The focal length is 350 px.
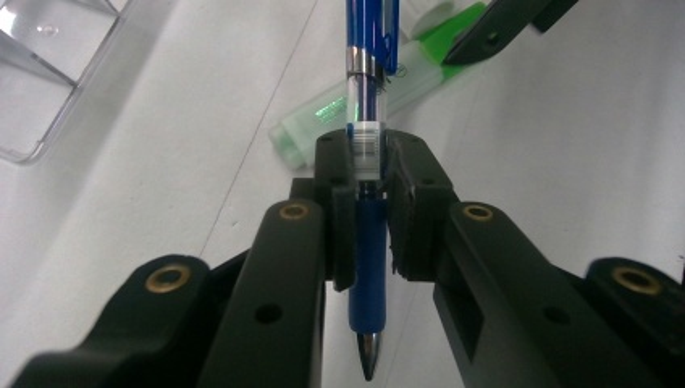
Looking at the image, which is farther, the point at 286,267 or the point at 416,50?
the point at 416,50

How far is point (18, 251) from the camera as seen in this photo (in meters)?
0.151

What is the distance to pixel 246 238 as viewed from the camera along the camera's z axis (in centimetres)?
15.4

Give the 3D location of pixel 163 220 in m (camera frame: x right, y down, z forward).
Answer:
(-0.079, 0.012, 0.155)

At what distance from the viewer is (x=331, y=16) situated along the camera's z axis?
0.179m

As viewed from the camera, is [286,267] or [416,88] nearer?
[286,267]

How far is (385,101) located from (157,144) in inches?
4.64

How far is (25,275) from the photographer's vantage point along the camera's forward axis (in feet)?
0.487

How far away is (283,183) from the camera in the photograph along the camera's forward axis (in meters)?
0.160

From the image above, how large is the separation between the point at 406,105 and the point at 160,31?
12.8cm

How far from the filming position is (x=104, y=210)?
15.5 cm

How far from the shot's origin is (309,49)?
0.175 metres

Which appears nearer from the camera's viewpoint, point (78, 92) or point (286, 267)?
point (286, 267)

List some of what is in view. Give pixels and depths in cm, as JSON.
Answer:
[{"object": "blue pen", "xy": [365, 162], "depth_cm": 9.3}]

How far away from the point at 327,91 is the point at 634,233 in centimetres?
15.4

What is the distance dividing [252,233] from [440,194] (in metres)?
0.100

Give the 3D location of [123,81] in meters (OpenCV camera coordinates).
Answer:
(-0.106, -0.055, 0.169)

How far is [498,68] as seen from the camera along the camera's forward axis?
0.175 metres
